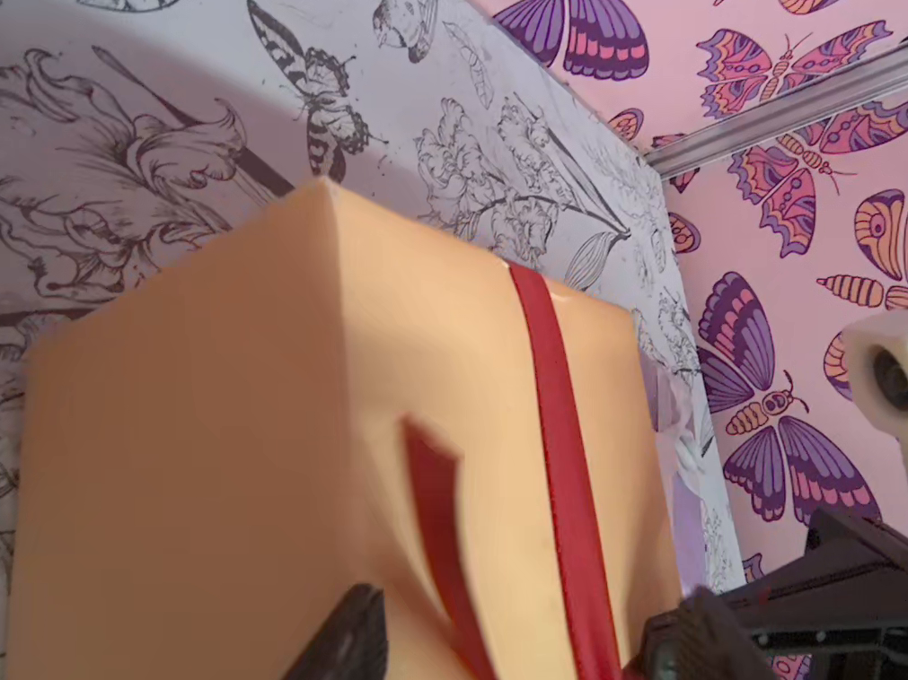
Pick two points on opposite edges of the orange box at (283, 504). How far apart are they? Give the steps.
Real size ~ 14.5 cm
Edges: (20, 506), (548, 502)
Size in pixels = sqrt((548 - 20)**2 + (506 - 502)**2) = 528 px
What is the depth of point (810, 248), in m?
0.76
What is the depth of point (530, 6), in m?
0.56
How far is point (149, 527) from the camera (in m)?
0.14
